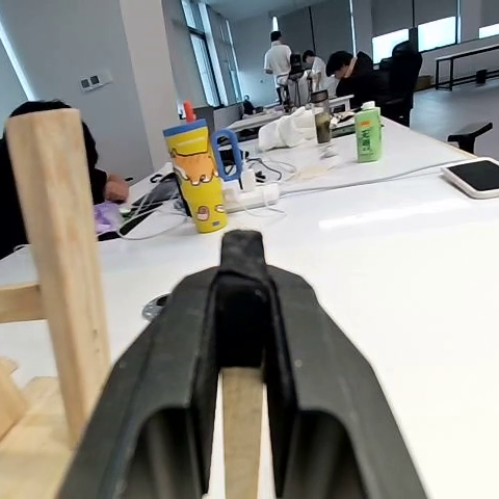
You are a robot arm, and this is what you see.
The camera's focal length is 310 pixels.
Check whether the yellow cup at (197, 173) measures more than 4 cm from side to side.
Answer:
yes
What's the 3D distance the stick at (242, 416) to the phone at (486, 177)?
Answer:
~62.0 cm
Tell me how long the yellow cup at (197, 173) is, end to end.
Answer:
~20.4 cm
